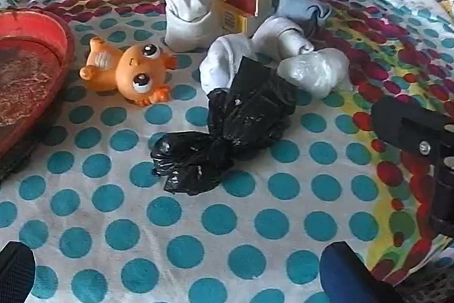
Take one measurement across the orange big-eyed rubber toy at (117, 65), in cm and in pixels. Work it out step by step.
True size ≈ 7.3 cm
Edge pixels: (88, 56), (165, 80)
Apparent size = √((165 - 88)² + (80 - 56)²) = 81 px
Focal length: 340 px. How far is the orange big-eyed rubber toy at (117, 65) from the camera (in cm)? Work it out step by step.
Distance = focal length · true size / apparent size = 340 · 7.3 / 81 = 30.6 cm
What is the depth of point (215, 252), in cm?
21.6
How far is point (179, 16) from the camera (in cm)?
32.7
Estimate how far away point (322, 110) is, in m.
0.294
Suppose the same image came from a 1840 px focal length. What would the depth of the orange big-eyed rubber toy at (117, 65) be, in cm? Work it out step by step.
Distance = focal length · true size / apparent size = 1840 · 7.3 / 81 = 165.8 cm
